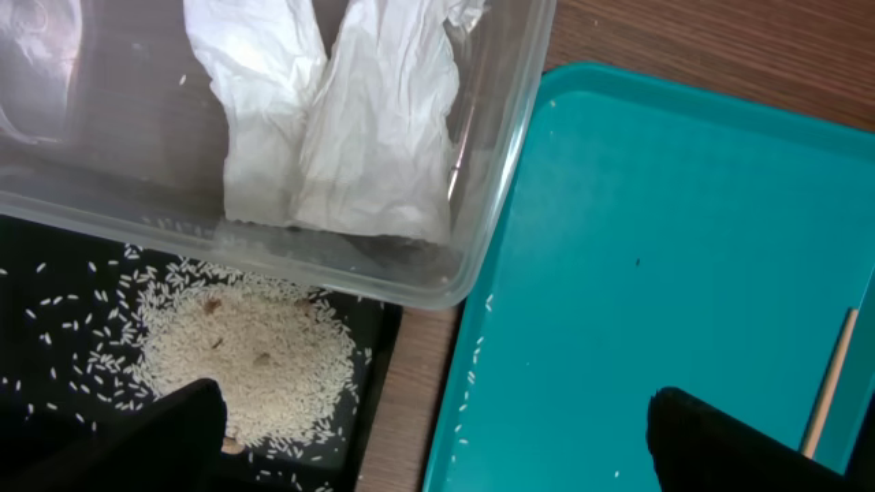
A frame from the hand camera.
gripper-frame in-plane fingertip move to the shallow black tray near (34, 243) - 25.5 centimeters to the left / 4.8 centimeters down
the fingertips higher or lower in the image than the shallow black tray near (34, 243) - lower
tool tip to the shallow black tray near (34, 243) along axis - 17.9 centimeters
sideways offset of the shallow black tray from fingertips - 25.5 centimeters to the left
